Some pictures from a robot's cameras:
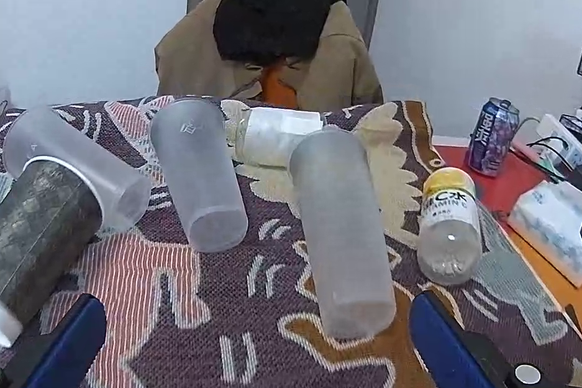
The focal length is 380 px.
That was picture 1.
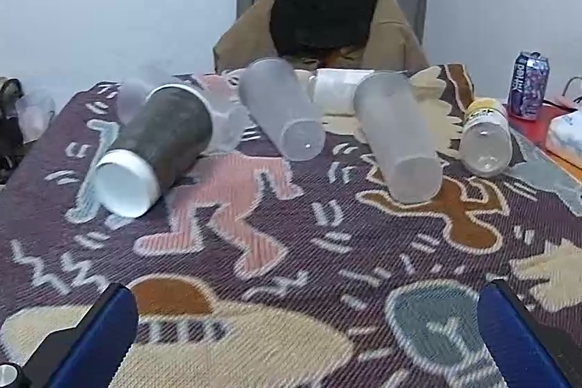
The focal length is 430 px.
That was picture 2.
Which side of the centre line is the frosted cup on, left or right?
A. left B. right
B
